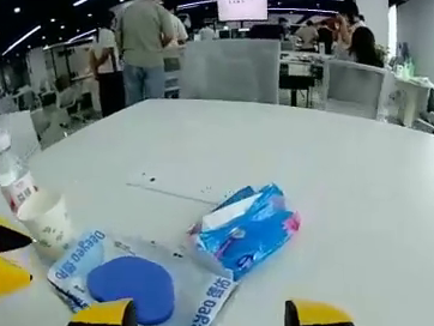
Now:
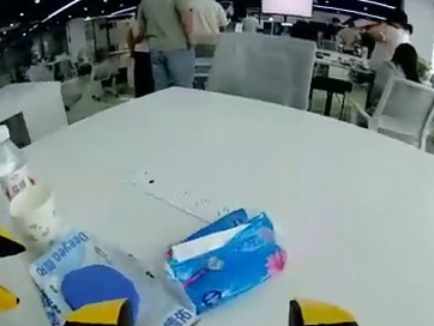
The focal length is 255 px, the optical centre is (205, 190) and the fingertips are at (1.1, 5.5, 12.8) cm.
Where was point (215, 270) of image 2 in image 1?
[239, 238]
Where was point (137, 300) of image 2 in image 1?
[169, 280]
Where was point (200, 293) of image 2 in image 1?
[234, 259]
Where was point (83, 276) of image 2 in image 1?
[108, 270]
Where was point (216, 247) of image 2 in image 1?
[239, 215]
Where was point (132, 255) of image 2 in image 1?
[154, 242]
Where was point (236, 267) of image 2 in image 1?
[258, 233]
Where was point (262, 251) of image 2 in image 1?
[276, 217]
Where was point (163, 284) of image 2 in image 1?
[193, 260]
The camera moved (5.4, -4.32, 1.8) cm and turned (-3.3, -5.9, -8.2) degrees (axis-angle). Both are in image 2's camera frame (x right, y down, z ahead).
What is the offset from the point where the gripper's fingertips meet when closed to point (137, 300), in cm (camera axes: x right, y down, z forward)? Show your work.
Match in image 1: (169, 280)
Lens distortion: too large to triangulate
Depth ≈ 25.9 cm
Right of the camera ≈ -7.7 cm
Down from the camera ≈ 12.3 cm
Offset = (right, down, depth) − fingertips = (-7.7, 12.3, 25.9) − (1.1, 5.5, 12.8) = (-8.8, 6.8, 13.1) cm
Would closing now pinch that exact spot? no
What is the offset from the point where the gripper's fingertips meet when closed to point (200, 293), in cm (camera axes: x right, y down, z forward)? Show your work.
Match in image 1: (234, 259)
Lens distortion: small
With the camera's turn undone = (234, 259) rotated by (3.3, 5.9, 8.2) degrees = (251, 250)
Disparity in x = 251 − 200 = 51 px
Pixels from centre = 251 − 205 = 46 px
Depth = (focal length × move right − pixels from centre × move ahead) ÷ disparity = (255 × 5.4 − 46 × 1.8) ÷ 51 = (1377 − 82.8) ÷ 51 = 1294.2 ÷ 51 = 25.4 cm
Right of the camera ≈ -0.5 cm
Down from the camera ≈ 10.9 cm
Offset = (right, down, depth) − fingertips = (-0.5, 10.9, 25.4) − (1.1, 5.5, 12.8) = (-1.6, 5.4, 12.6) cm
Would closing now pinch that exact spot? no
